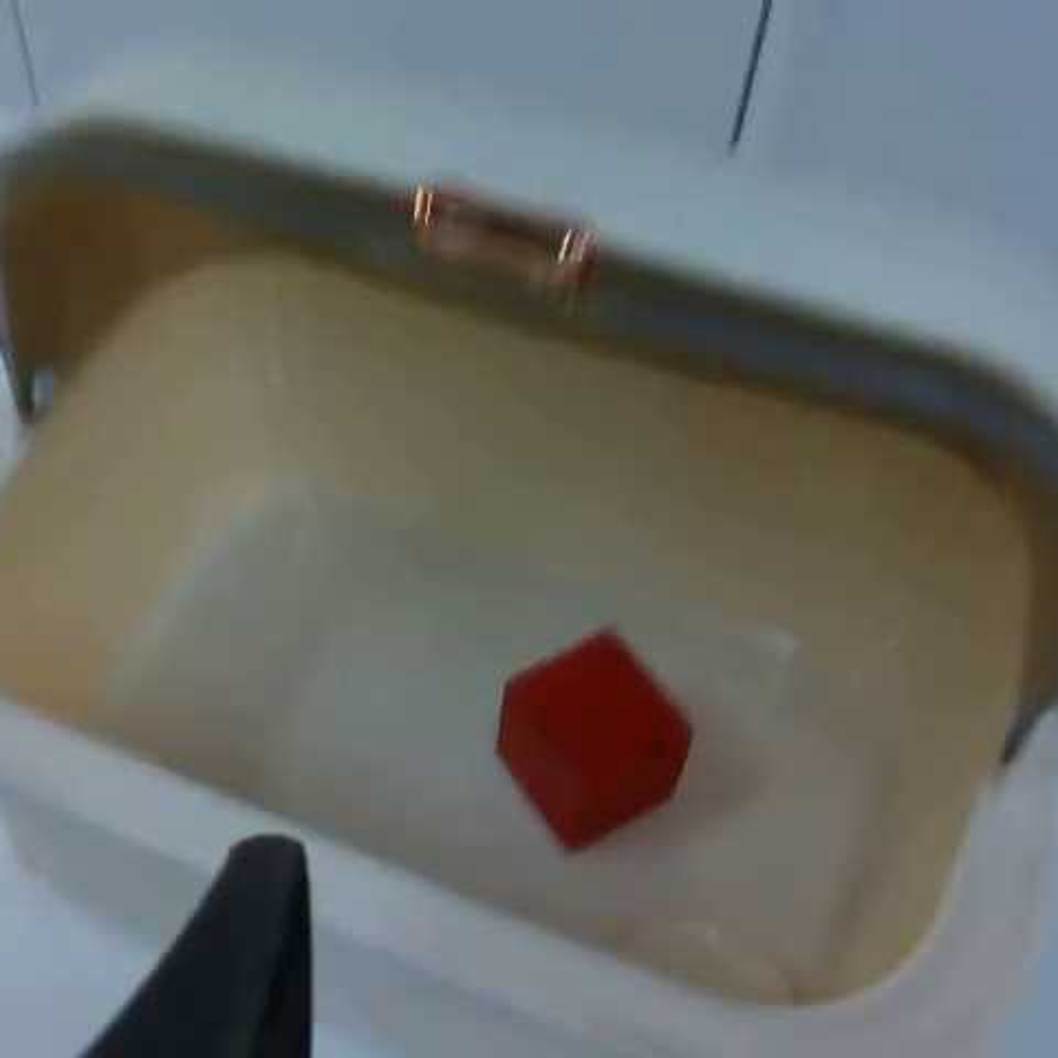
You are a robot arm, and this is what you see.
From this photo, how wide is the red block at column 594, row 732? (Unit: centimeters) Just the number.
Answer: 6.8
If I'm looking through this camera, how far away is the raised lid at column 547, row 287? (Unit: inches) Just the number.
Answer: 12.5
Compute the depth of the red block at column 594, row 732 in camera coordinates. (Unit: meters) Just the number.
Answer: 0.471
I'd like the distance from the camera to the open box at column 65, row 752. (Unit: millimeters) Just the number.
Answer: 383
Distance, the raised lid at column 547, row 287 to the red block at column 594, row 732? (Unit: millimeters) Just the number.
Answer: 201
